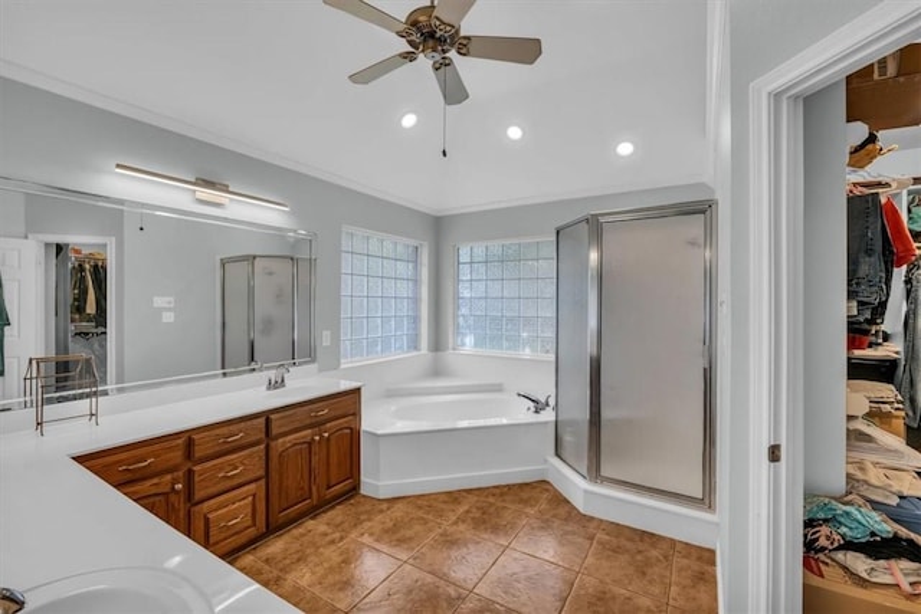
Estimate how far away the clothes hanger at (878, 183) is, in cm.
198.0
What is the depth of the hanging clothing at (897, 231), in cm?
192.2
